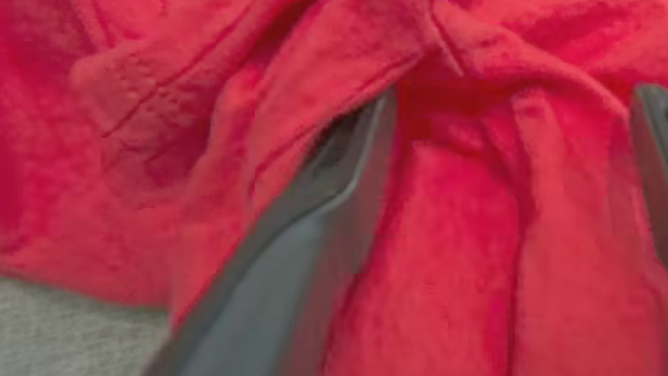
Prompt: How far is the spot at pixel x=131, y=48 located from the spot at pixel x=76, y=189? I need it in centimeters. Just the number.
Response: 4.2

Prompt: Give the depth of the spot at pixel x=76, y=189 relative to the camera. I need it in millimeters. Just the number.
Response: 149

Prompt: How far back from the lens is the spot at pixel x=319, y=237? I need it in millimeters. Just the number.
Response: 79

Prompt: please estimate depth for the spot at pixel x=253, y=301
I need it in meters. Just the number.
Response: 0.074

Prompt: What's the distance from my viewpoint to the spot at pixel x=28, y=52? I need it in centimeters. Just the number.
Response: 14.5

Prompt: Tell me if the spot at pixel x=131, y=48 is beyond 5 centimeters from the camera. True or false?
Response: True

